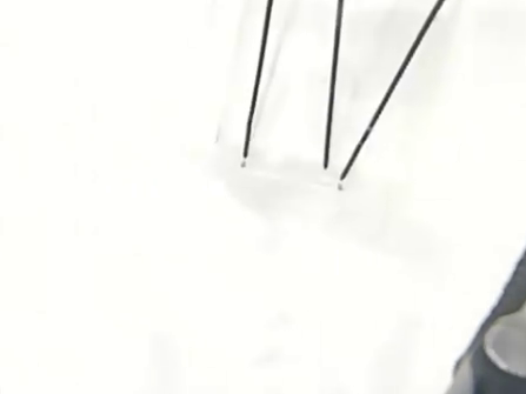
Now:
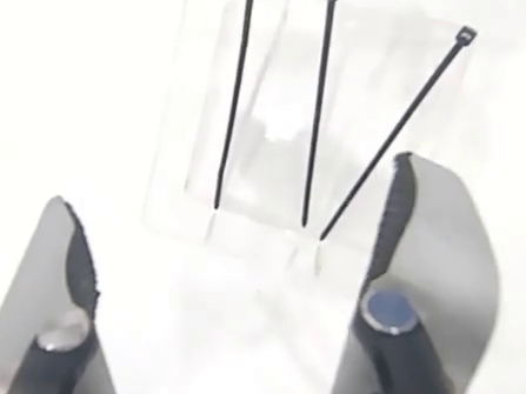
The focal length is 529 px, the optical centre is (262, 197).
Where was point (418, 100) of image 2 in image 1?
[421, 34]
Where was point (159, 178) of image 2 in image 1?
[193, 129]
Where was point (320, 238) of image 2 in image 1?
[340, 178]
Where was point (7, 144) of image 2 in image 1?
[53, 110]
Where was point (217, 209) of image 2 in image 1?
[246, 158]
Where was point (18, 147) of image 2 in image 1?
[62, 112]
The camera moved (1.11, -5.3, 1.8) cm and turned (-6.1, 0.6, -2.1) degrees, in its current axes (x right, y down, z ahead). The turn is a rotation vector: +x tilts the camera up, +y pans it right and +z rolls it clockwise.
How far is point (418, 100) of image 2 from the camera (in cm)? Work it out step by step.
In image 1: (421, 34)
Lens distortion: small
Corrected for the turn = (421, 34) rotated by (6.1, -0.6, 2.1) degrees = (428, -23)
Disparity in y = -23 − 100 = -123 px
Pixels from centre = -23 − 197 = -220 px
Depth = (focal length × move down − pixels from centre × move ahead) / disparity = (529 × (-5.3) − (-220) × 1.8) / (-123) = (-2803.7 − (-396)) / (-123) = -2407.7 / (-123) = 19.6 cm
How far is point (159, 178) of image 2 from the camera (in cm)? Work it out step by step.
In image 1: (193, 129)
Lens distortion: small
Corrected for the turn = (193, 129) rotated by (6.1, -0.6, 2.1) degrees = (190, 68)
Disparity in y = 68 − 178 = -110 px
Pixels from centre = 68 − 197 = -129 px
Depth = (focal length × move down − pixels from centre × move ahead) / disparity = (529 × (-5.3) − (-129) × 1.8) / (-110) = (-2803.7 − (-232.2)) / (-110) = -2571.5 / (-110) = 23.4 cm
